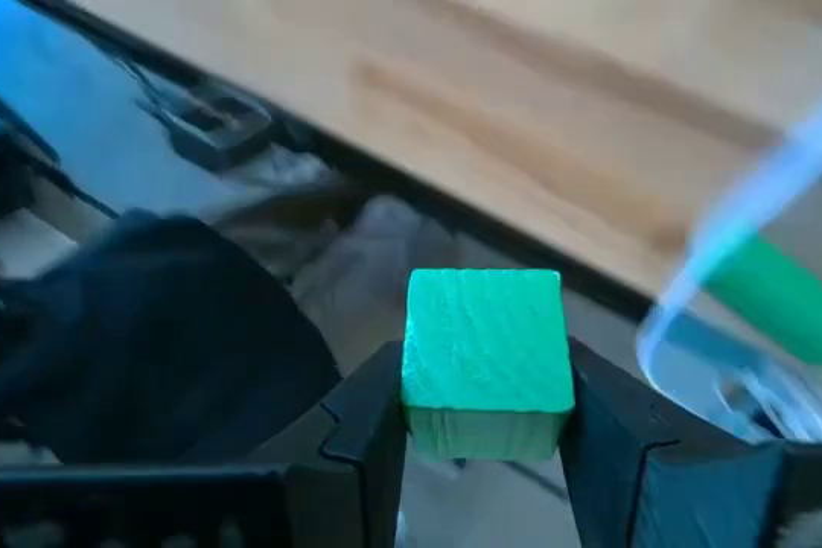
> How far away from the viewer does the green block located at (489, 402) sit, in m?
Around 0.083 meters.
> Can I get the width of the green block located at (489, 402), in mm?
Around 30 millimeters.
